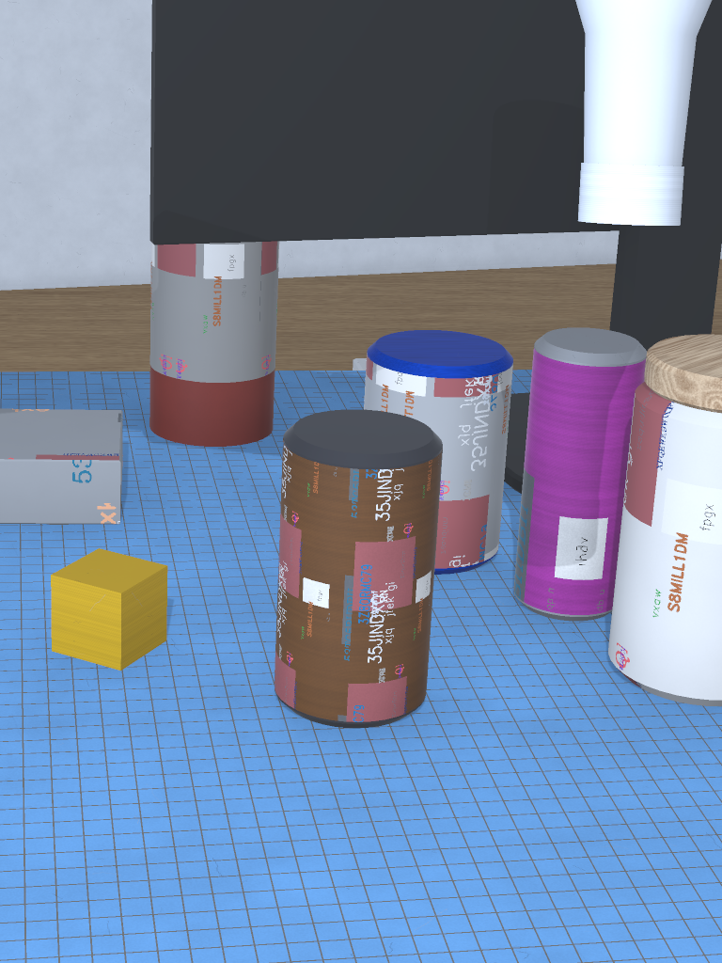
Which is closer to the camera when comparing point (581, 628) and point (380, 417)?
point (380, 417)

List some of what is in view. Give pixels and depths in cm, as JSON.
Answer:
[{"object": "can", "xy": [575, 470], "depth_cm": 86.4}]

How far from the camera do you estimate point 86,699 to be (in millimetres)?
793

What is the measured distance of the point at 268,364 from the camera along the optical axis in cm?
111.5

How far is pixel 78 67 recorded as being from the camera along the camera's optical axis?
4.064 metres

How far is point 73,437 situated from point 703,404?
37.7 centimetres

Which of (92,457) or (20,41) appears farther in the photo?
(20,41)

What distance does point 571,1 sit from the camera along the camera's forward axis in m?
1.035

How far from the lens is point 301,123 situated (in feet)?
3.299

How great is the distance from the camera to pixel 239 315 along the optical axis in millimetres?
1086

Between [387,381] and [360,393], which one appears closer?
[387,381]

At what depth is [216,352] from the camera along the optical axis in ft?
3.575

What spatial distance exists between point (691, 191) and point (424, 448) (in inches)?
15.44

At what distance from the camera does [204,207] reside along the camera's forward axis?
100.3 cm

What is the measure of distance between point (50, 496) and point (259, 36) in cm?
26.7

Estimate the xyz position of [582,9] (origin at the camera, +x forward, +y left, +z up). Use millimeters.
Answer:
(532, -63, 135)

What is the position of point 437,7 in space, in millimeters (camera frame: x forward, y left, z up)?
(1009, -42, 258)

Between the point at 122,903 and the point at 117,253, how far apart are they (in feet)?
12.082
